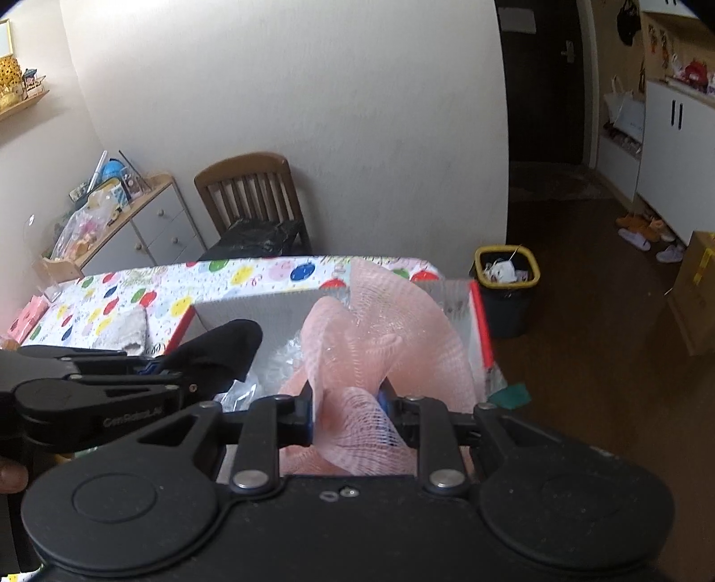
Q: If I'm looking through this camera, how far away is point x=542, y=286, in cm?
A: 137.5 centimetres
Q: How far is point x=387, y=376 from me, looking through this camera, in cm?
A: 12.9 centimetres
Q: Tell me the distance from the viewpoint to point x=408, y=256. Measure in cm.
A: 131.2 centimetres
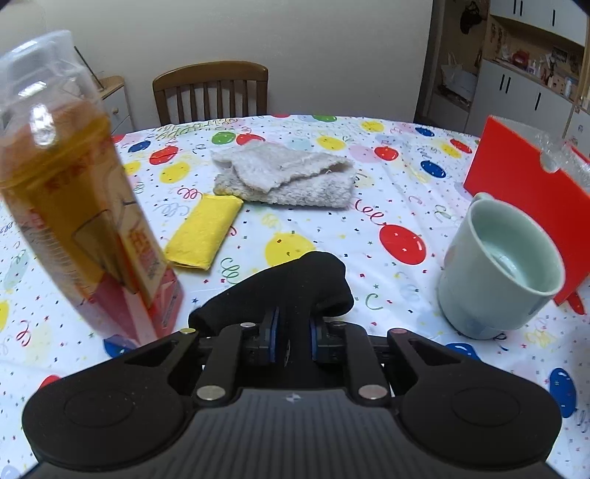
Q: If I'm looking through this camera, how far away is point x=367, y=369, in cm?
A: 7.2 centimetres
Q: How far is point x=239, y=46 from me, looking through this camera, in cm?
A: 82.1 centimetres
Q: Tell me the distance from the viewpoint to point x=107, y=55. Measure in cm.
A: 69.0 centimetres
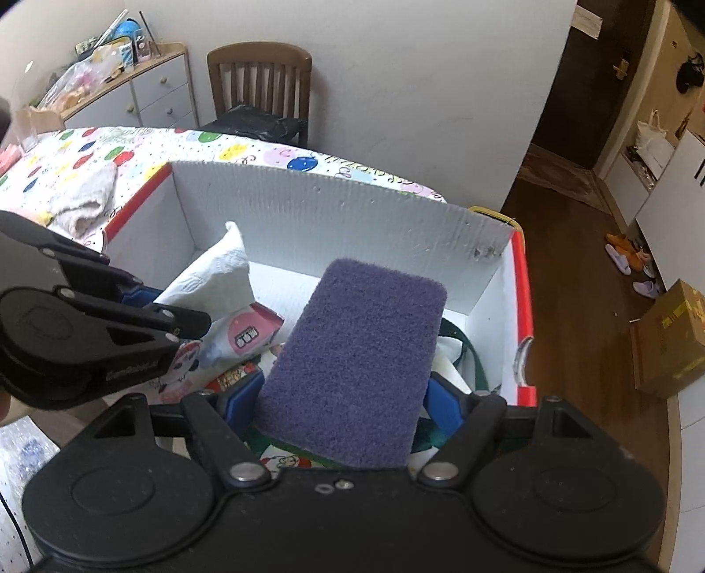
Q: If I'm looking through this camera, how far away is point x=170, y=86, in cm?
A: 89.7 centimetres
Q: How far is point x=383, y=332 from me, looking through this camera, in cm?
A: 13.7 centimetres
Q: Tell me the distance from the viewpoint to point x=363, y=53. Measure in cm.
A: 80.7 centimetres
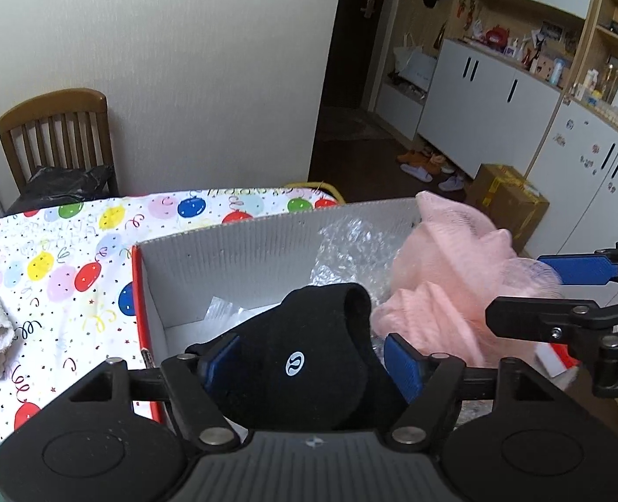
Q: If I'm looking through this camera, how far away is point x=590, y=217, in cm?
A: 114.7 centimetres
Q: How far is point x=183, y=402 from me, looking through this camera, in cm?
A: 6.9 centimetres
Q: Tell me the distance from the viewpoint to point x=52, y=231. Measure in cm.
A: 34.0 centimetres
